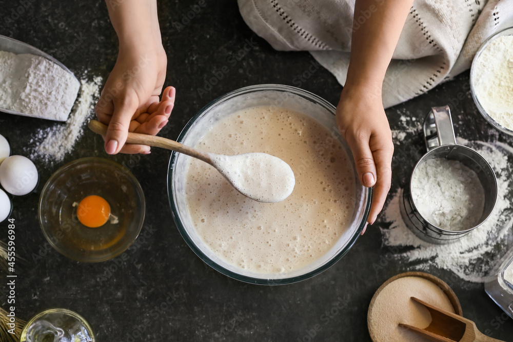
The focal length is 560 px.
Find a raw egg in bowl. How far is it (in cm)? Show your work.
Position in the image: (91, 209)
Edges: (43, 233), (139, 186)
Apparent size = √((139 - 43)² + (233 - 186)²) = 107 px
Physical size ≈ 13.9 cm
Depth = focal length · physical size / apparent size = 560 · 13.9 / 107 = 72.7 cm
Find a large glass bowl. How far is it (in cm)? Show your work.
Position in the image: (224, 111)
Edges: (231, 92), (297, 280)
Apparent size = √((297 - 231)² + (280 - 92)²) = 199 px
Physical size ≈ 23.4 cm
Depth = focal length · physical size / apparent size = 560 · 23.4 / 199 = 65.8 cm
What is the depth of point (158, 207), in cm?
71.9
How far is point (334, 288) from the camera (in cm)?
71.3
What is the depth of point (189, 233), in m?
0.64
